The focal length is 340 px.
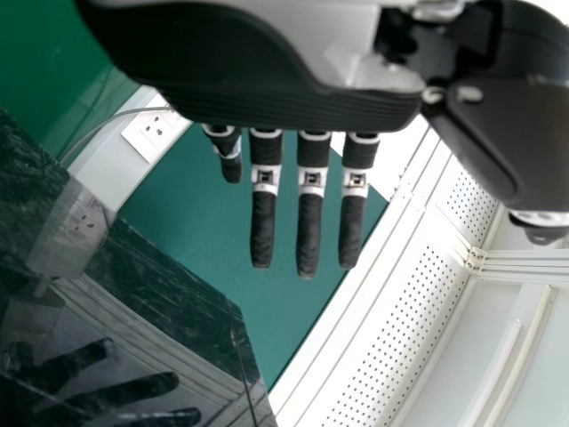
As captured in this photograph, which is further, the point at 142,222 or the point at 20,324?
the point at 142,222

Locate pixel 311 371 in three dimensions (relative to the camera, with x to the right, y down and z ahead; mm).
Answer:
(42, 350, 671)

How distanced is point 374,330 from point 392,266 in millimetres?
152

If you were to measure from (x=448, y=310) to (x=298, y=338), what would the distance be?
0.399 m

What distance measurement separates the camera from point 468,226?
857mm

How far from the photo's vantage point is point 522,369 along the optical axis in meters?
0.561

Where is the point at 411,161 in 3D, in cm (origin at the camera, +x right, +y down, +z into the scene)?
(29.9, -10.6, 83.0)

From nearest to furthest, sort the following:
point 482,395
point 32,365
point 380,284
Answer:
1. point 32,365
2. point 482,395
3. point 380,284

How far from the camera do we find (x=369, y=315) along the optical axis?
0.730m

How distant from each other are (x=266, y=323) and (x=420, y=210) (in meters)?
0.451

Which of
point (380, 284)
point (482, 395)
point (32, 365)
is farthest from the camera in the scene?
point (380, 284)

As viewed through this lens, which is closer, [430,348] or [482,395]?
[482,395]

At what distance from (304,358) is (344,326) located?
0.364 ft

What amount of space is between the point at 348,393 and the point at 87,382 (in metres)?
0.719

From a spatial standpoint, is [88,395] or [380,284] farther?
[380,284]

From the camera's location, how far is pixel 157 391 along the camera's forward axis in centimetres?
11.6

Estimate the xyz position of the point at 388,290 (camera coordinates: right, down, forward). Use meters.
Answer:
(0.222, 0.197, 0.754)

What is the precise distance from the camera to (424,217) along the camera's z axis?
2.667ft

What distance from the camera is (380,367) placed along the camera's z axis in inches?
28.30

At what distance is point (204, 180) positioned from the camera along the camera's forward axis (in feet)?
2.168

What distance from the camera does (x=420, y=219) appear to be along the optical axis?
2.653 ft

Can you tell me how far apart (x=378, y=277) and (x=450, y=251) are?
0.749 feet

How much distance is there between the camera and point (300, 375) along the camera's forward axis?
66.4cm
